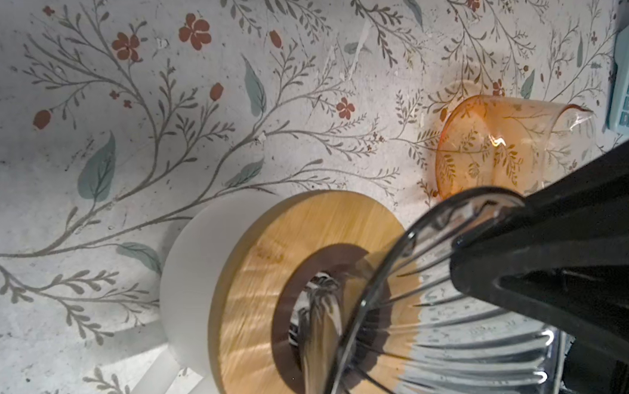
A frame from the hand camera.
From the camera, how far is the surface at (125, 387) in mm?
Approximately 208 mm.
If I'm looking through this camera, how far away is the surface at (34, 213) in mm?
Approximately 185 mm.
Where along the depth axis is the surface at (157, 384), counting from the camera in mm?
Approximately 215 mm.
